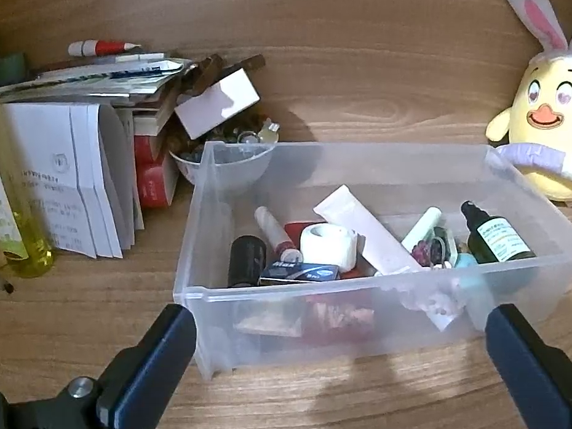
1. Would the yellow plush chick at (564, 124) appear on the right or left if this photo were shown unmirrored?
right
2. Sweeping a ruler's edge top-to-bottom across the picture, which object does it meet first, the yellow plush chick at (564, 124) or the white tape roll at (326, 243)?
the yellow plush chick
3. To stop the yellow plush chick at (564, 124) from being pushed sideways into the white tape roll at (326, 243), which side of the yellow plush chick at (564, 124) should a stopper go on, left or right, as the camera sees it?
left
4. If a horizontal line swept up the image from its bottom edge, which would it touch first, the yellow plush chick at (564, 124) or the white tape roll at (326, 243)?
the white tape roll
